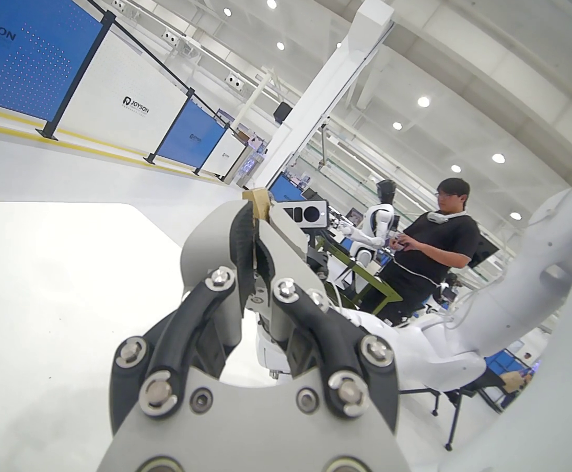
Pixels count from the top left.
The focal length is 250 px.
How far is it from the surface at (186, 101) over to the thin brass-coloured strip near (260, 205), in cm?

372.3 centimeters

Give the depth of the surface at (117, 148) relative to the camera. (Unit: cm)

272.2 centimeters

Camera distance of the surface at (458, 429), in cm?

261.3 centimeters

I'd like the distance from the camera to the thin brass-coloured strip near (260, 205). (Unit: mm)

160 millimeters

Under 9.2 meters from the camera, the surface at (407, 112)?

yep

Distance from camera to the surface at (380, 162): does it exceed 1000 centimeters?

nope

